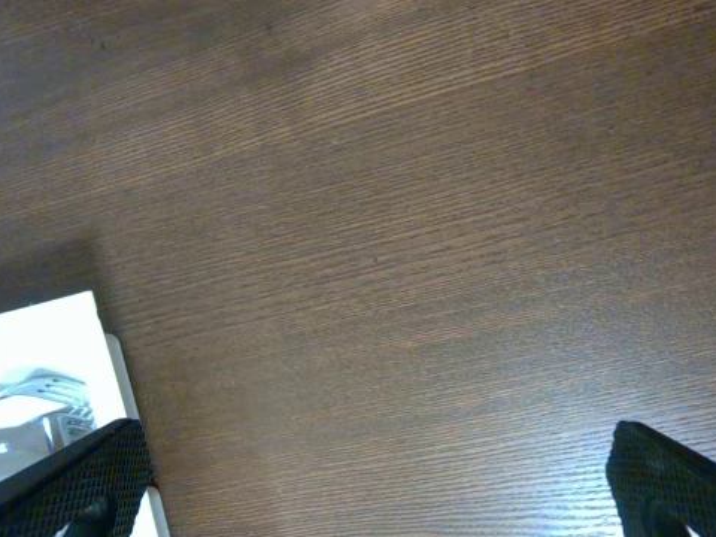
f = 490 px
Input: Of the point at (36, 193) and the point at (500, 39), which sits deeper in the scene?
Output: point at (36, 193)
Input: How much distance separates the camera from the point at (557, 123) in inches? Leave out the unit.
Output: 11
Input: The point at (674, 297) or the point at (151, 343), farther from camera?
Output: point at (151, 343)
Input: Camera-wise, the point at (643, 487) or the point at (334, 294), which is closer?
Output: point at (643, 487)
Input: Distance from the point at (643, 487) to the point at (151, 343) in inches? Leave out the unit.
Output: 12
